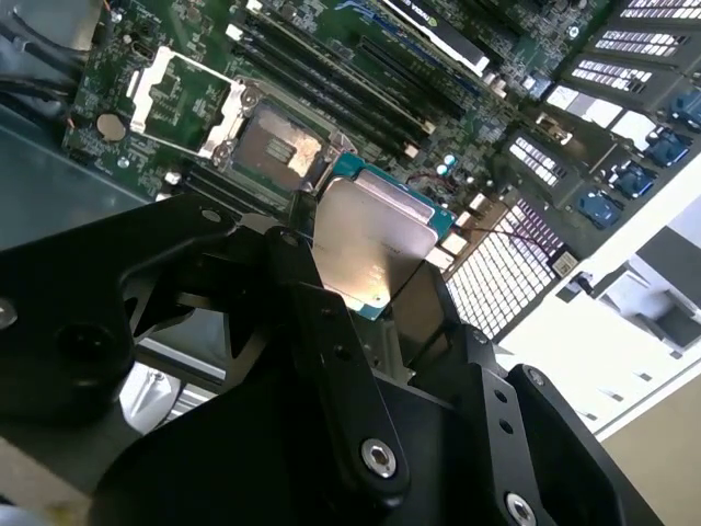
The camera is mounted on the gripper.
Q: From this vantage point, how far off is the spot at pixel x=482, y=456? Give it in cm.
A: 7.4 cm or so.
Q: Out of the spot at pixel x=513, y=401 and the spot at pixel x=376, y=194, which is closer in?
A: That's the spot at pixel x=513, y=401.
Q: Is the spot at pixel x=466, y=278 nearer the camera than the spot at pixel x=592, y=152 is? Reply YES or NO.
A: NO
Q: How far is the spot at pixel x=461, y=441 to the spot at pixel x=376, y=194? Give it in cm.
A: Roughly 8.0 cm.
